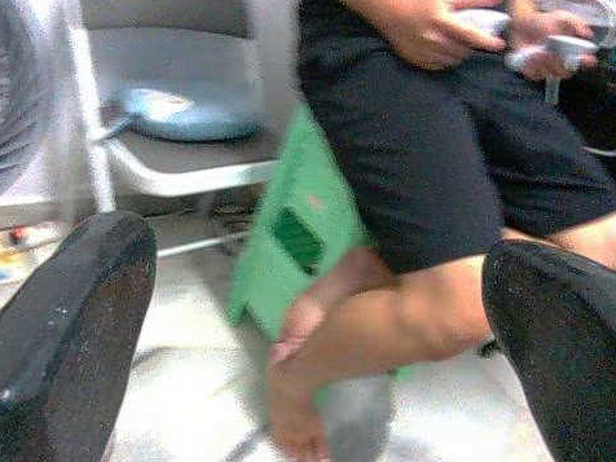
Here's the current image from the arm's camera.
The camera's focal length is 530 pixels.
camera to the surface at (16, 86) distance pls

approximately 46.6cm

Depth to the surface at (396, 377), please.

approximately 115.0cm

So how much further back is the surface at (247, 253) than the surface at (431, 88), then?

approximately 39.5cm

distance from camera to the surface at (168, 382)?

approximately 103.9cm

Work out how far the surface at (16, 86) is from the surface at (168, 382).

approximately 71.8cm

